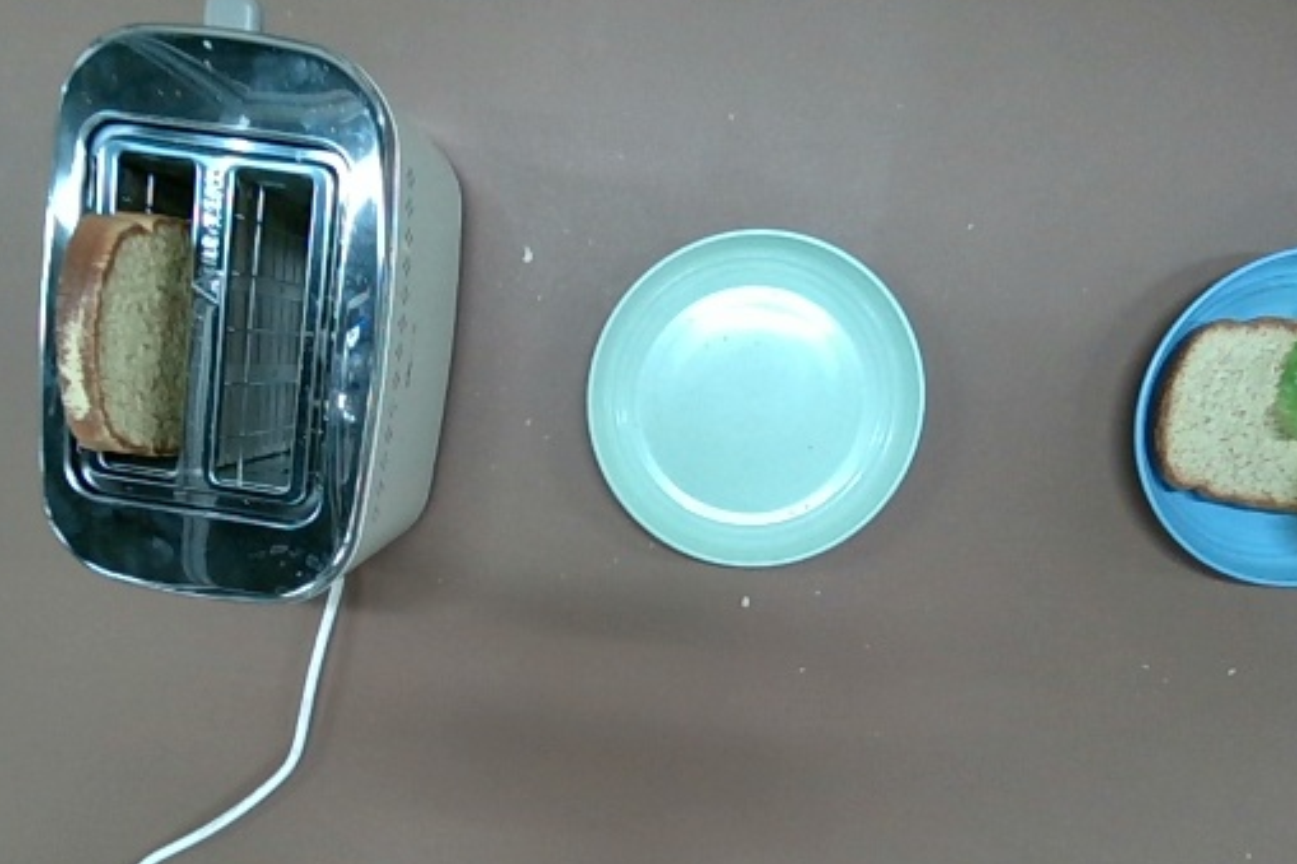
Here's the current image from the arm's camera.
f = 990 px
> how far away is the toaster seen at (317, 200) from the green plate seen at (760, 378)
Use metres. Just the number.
0.287
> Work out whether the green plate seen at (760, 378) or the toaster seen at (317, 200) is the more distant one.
green plate
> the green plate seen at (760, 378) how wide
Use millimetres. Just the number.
197
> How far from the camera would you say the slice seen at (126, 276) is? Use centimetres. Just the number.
40.8
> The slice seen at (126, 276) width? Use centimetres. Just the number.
5.6
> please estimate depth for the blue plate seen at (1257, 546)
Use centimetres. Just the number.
59.6
